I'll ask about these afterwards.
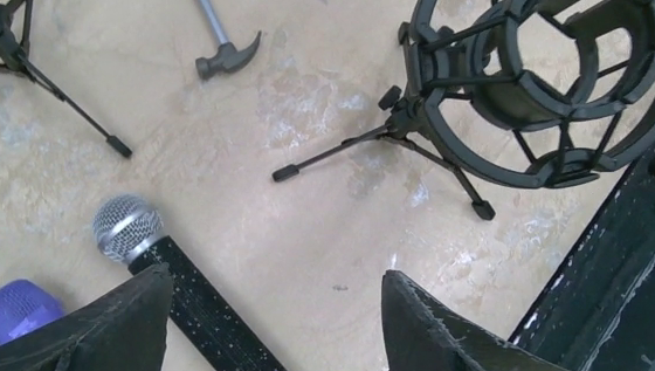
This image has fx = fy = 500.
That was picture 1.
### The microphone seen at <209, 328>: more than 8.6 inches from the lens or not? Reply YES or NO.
YES

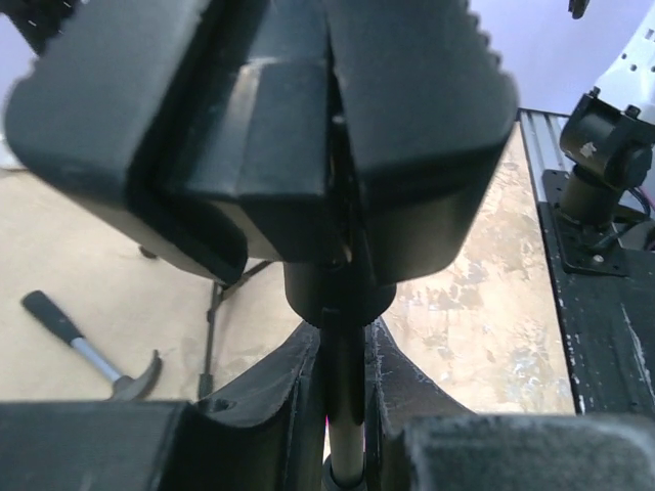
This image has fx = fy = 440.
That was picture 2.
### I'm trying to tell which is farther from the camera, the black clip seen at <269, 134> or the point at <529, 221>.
point at <529, 221>

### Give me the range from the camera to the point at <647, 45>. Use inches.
14.8

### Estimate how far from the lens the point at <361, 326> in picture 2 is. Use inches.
3.8

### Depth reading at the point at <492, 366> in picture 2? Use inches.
14.6

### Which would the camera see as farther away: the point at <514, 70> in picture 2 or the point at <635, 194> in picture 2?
point at <514, 70> in picture 2

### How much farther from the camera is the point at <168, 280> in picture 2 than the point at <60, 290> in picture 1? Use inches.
3.2

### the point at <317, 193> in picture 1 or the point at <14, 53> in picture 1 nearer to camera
point at <14, 53> in picture 1

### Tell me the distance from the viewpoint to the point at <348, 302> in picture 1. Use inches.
16.4

